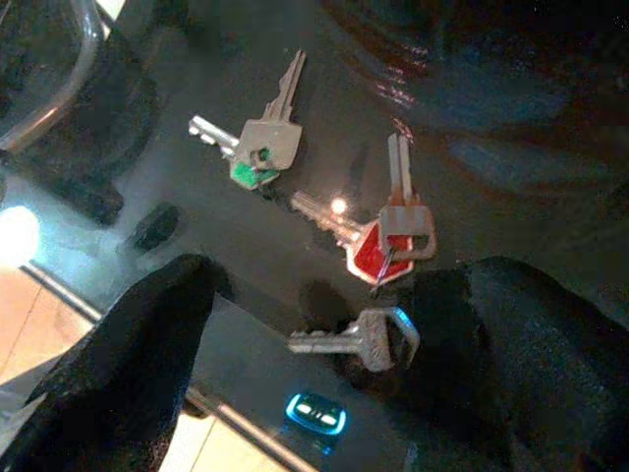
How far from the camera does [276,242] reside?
150 mm

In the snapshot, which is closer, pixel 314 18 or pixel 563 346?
pixel 563 346

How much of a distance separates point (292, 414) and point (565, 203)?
112mm

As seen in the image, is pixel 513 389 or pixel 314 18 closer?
pixel 513 389

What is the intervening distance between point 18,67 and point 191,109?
107mm

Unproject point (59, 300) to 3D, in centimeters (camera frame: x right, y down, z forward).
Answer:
(-11.4, 3.1, 18.0)

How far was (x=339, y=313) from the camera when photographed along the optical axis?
138 mm

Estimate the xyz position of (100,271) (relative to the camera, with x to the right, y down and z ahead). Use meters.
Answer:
(-0.093, 0.018, 0.174)

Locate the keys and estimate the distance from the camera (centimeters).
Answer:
(324, 221), 14.0 centimeters

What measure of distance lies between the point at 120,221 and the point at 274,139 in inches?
3.21

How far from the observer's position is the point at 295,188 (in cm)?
14.7

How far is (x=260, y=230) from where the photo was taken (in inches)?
5.99

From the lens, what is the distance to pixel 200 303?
0.295 feet

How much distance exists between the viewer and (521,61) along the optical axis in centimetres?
12.7

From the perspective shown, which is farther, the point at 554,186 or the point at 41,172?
the point at 41,172

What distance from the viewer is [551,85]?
0.409 ft

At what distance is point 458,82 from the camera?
13.2cm
